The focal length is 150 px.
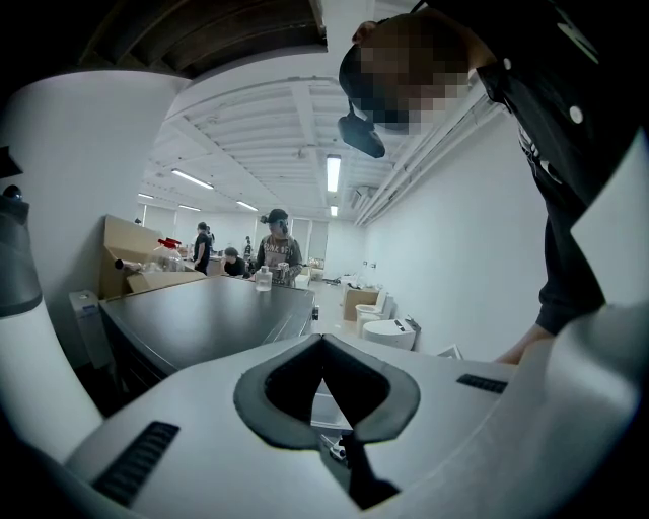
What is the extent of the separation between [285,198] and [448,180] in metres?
4.101

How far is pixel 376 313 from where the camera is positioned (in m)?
2.458

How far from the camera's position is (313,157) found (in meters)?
2.000

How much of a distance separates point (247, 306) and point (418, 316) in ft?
7.047

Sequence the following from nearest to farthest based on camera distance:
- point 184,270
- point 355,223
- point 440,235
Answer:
point 184,270, point 440,235, point 355,223

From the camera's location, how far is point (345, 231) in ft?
15.098

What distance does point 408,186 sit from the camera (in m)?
2.069

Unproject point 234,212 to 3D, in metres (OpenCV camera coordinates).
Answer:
(-2.660, -1.467, 4.157)

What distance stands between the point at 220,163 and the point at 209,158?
265mm

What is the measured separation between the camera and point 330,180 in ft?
8.125

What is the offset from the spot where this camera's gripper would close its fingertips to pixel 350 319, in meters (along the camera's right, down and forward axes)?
(0.590, 1.206, 2.937)

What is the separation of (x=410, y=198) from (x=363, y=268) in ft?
8.787

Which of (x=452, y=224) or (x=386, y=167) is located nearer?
(x=452, y=224)

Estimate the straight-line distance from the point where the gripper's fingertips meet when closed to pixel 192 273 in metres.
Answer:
1.023

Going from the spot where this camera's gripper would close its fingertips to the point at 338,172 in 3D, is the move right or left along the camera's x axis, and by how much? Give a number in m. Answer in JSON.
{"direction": "right", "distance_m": 0.243}

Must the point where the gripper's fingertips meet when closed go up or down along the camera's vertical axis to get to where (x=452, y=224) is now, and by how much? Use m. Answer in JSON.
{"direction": "up", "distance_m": 0.437}

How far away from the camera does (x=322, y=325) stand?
2.774 meters

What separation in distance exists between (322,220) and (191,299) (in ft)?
14.764

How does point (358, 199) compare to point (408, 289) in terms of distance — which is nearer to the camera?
point (408, 289)

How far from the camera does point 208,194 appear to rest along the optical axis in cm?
379.6

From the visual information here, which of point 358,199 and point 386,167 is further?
point 358,199

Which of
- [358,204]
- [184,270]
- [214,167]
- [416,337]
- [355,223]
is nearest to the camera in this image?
[184,270]

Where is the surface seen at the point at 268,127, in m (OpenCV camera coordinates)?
(-0.734, -1.825, 1.618)

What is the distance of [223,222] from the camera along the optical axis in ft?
13.637

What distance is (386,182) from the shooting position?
7.145ft

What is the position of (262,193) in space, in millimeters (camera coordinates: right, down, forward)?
(-1772, -1997, 4119)

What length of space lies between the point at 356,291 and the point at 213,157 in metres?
3.902
